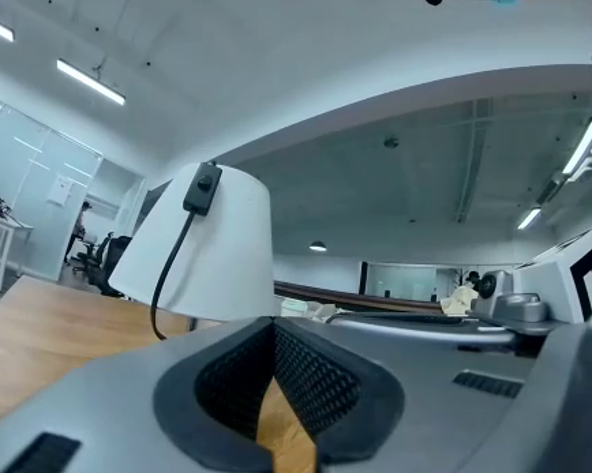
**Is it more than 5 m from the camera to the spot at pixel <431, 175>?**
nope

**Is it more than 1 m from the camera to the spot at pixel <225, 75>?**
yep

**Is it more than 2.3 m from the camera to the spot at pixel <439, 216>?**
yep

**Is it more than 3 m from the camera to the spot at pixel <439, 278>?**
yep

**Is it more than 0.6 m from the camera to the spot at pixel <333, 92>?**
yep

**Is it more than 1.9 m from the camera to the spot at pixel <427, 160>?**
yep

